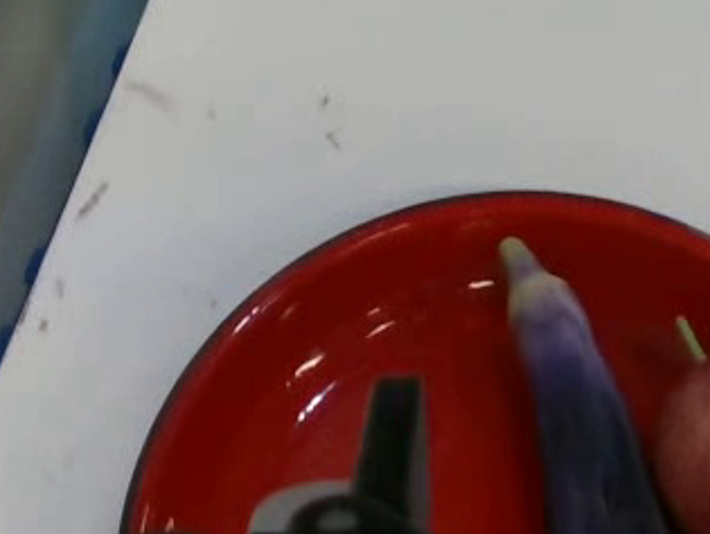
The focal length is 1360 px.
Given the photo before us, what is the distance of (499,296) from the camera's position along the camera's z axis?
491 mm

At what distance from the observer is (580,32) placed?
0.55 m

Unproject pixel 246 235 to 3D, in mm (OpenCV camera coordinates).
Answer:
(-41, -12, 529)

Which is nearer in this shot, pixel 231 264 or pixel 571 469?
pixel 571 469

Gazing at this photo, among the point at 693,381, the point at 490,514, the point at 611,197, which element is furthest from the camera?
the point at 611,197

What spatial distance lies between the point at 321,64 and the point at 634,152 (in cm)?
13.7

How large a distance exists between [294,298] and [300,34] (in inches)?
5.89

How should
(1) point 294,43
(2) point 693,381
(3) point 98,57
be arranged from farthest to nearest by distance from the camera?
(3) point 98,57
(1) point 294,43
(2) point 693,381

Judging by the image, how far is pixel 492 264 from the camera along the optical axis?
488mm

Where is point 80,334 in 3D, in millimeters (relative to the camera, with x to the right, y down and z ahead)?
(-101, 24, 517)

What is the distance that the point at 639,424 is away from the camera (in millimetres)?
453

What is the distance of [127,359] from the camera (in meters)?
0.51

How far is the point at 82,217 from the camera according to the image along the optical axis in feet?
1.79

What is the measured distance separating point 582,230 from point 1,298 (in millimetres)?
538

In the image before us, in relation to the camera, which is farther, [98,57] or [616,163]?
[98,57]

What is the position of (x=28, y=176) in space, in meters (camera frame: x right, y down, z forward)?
(-0.212, -0.060, 0.914)

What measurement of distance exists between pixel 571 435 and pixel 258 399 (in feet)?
0.37

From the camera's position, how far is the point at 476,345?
0.49 meters

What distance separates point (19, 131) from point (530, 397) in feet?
1.69

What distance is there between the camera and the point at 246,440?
47.4 centimetres

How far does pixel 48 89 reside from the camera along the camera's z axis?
3.006ft

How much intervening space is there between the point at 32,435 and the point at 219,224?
4.04 inches
